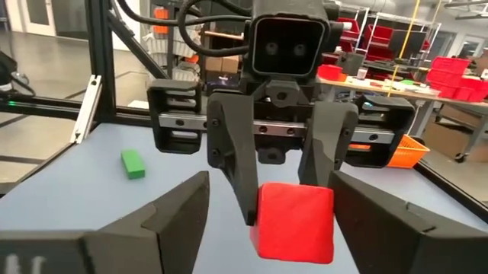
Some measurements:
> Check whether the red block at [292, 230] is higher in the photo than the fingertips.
no
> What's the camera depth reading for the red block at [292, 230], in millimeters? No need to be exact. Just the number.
99
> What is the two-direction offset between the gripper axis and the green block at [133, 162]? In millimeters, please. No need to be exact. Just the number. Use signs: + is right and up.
(-193, -123)
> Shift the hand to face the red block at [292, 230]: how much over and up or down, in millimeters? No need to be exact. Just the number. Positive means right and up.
(9, -14)
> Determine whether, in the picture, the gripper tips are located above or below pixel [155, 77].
below
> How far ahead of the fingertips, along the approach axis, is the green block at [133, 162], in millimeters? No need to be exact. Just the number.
263
